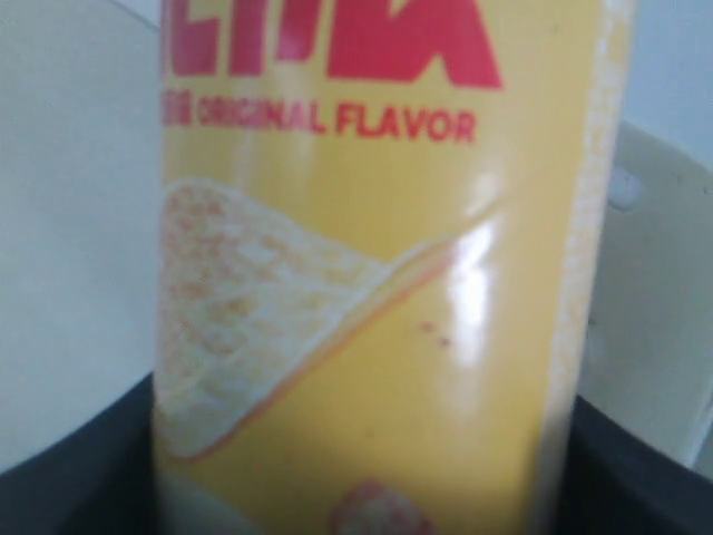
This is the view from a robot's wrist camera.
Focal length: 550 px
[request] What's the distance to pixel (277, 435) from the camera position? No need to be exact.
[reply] around 7cm
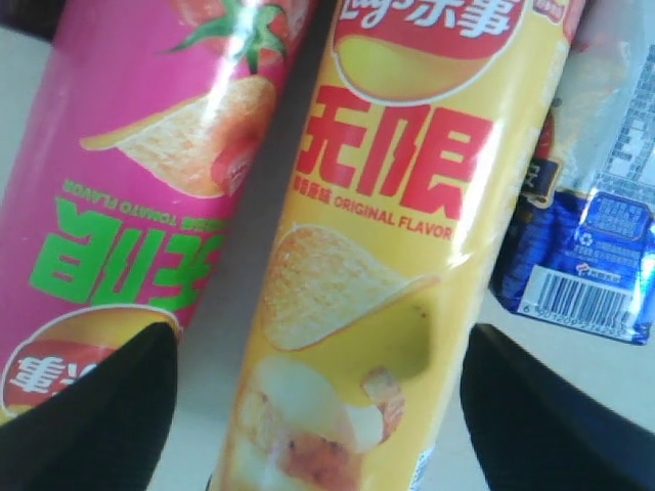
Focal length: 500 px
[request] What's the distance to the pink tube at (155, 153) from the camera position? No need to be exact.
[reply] around 13cm
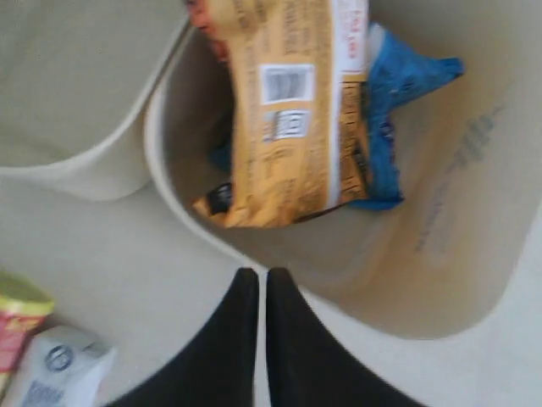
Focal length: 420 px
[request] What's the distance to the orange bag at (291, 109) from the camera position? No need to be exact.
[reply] around 19cm
